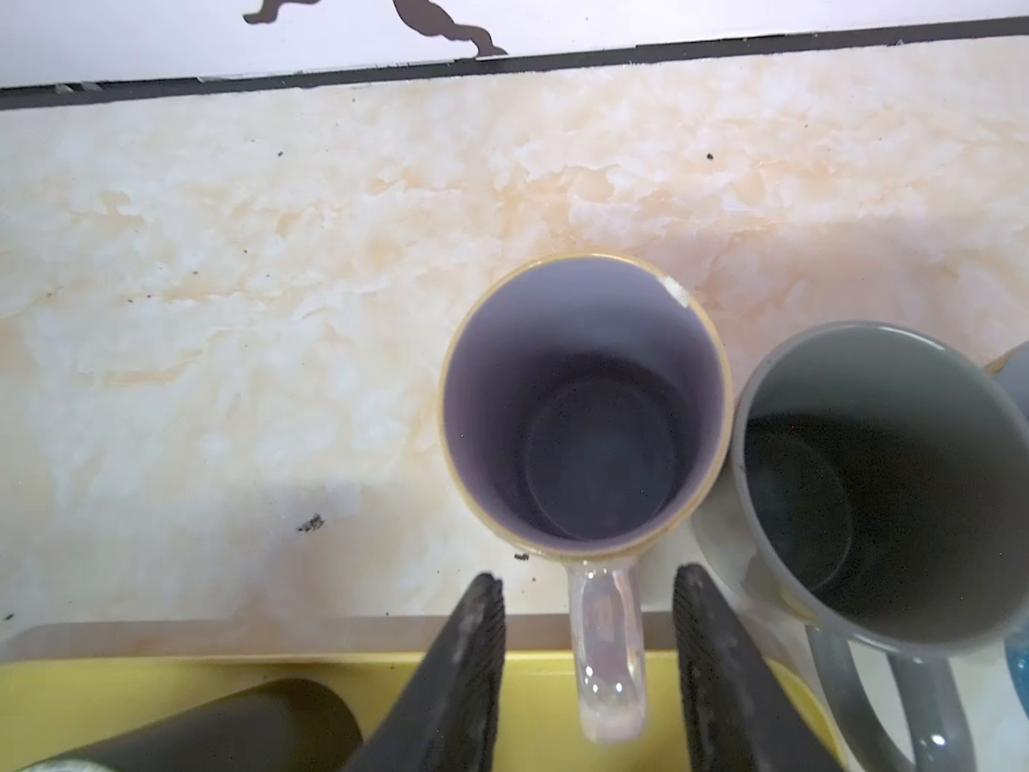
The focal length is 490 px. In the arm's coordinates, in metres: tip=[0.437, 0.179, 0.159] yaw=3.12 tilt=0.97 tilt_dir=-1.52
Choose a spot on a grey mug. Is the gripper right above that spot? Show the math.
Grey mug: at (936, 526)
Going straight down, the gripper lands at: (597, 595)
Offset right in the image ≈ 0.111 m
Offset up in the image ≈ 0.018 m
Image right, in the arm's axes = (cos(yaw), sin(yaw)) = (cos(3.12), sin(3.12)) = (-1.000, 0.022)
Image up, in the arm's axes = (-sin(yaw), cos(yaw)) = (-0.022, -1.000)
Move = offset right × image right + offset up × image up = 0.111 × (-1.000, 0.022) + 0.018 × (-0.022, -1.000) = (-0.111, -0.016) m
Goal = tip + move = (0.437, 0.179) + (-0.111, -0.016) = (0.326, 0.163) m
Distance to move = √((-0.111)² + (-0.016)²) = 0.112 m
Lined up (within 0.02 m)? 0.112 ≥ 0.02, so no
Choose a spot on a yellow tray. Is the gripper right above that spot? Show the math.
Yellow tray: at (34, 709)
Going straight down, the gripper lands at: (597, 595)
Offset right in the image ≈ -0.256 m
Offset up in the image ≈ -0.042 m
Image right, in the arm's axes = (cos(yaw), sin(yaw)) = (cos(3.12), sin(3.12)) = (-1.000, 0.022)
Image up, in the arm's axes = (-sin(yaw), cos(yaw)) = (-0.022, -1.000)
Move = offset right × image right + offset up × image up = -0.256 × (-1.000, 0.022) + (-0.042) × (-0.022, -1.000) = (0.257, 0.036) m
Goal = tip + move = (0.437, 0.179) + (0.257, 0.036) = (0.694, 0.215) m
Distance to move = √(0.257² + 0.036²) = 0.260 m
Lined up (within 0.02 m)? 0.260 ≥ 0.02, so no
